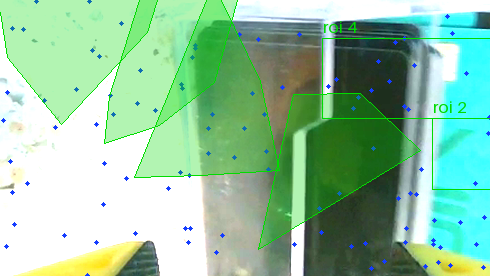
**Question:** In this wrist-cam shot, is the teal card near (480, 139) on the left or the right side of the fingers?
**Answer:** right

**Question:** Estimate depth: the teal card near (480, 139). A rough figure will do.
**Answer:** approx. 13 cm

